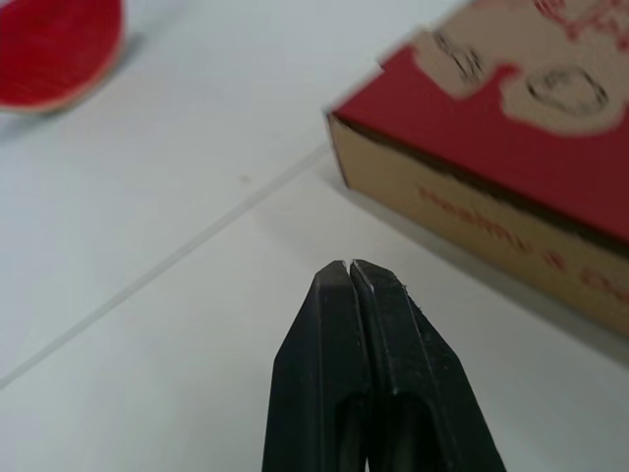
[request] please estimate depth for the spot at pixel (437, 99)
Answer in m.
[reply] Close to 0.140 meters.
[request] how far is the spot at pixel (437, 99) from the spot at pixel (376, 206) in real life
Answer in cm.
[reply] Estimated: 5.0 centimeters.
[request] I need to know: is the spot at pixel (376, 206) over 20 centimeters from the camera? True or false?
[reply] False.
